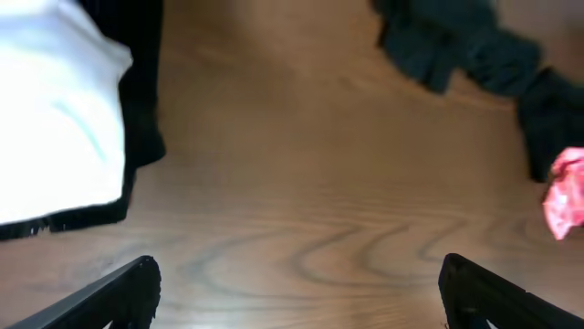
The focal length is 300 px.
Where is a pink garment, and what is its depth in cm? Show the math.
Location: (564, 199)
Opposite edges: (563, 152), (563, 238)
Size in pixels = 238 - 152 = 86 px
Actual size ≈ 16.3 cm
Depth = focal length · actual size / size in pixels = 300 · 16.3 / 86 = 56.9 cm
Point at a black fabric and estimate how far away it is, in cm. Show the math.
Location: (550, 104)
Opposite edges: (550, 68), (550, 166)
Size in pixels = 166 - 68 = 98 px
Actual size ≈ 17.1 cm
Depth = focal length · actual size / size in pixels = 300 · 17.1 / 98 = 52.3 cm
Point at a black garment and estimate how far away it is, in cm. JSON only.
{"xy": [129, 18], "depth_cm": 25.6}
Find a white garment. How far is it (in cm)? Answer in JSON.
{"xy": [64, 64], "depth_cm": 17.8}
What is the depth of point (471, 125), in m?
0.47
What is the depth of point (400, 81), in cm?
41.5
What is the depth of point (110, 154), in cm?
20.0
